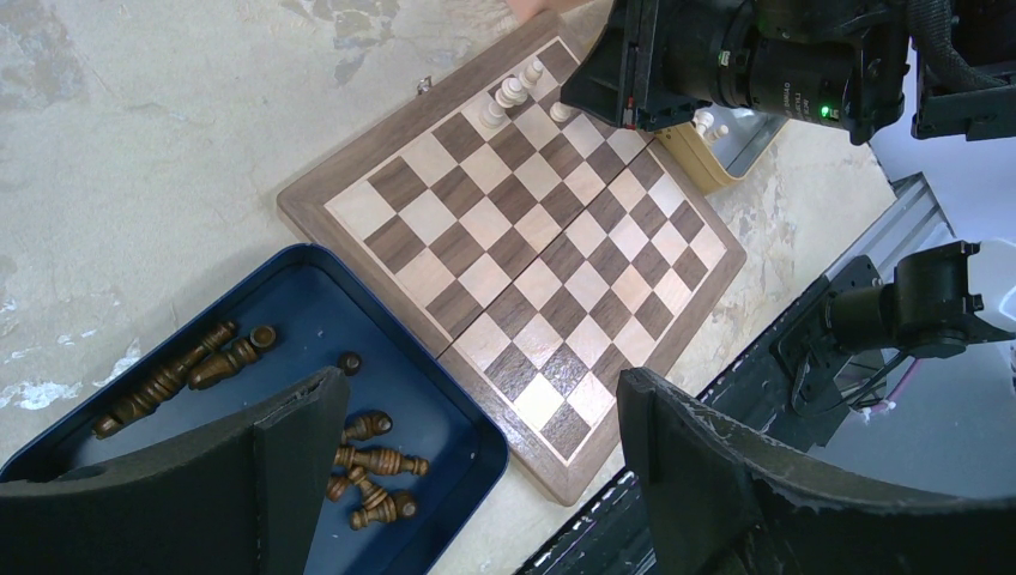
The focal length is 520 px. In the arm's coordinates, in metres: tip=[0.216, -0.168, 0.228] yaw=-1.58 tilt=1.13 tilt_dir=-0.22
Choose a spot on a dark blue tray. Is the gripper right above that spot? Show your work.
Dark blue tray: pixel (301, 294)
Going straight down, the gripper lands at: (370, 405)
Offset right in the image ≈ -0.050 m
Offset up in the image ≈ 0.070 m
Image right, in the arm's axes = (cos(yaw), sin(yaw)) = (cos(-1.58), sin(-1.58)) = (-0.009, -1.000)
Image up, in the arm's axes = (-sin(yaw), cos(yaw)) = (1.000, -0.009)
Move = offset right * image right + offset up * image up = -0.050 * (-0.009, -1.000) + 0.070 * (1.000, -0.009) = (0.070, 0.049) m
Goal = tip + move = (0.216, -0.168) + (0.070, 0.049) = (0.286, -0.119) m
Length of the move = sqrt(0.070^2 + 0.049^2) = 0.085 m
Lined up (within 0.02 m)? 0.085 >= 0.02, so no
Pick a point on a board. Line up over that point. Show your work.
Board: pixel (527, 236)
Going straight down, the gripper lands at: (370, 405)
Offset right in the image ≈ 0.102 m
Offset up in the image ≈ 0.125 m
Image right, in the arm's axes = (cos(yaw), sin(yaw)) = (cos(-1.58), sin(-1.58)) = (-0.009, -1.000)
Image up, in the arm's axes = (-sin(yaw), cos(yaw)) = (1.000, -0.009)
Move = offset right * image right + offset up * image up = 0.102 * (-0.009, -1.000) + 0.125 * (1.000, -0.009) = (0.124, -0.103) m
Goal = tip + move = (0.216, -0.168) + (0.124, -0.103) = (0.340, -0.271) m
Length of the move = sqrt(0.124^2 + (-0.103)^2) = 0.161 m
Lined up already (within 0.02 m)? 0.161 >= 0.02, so no
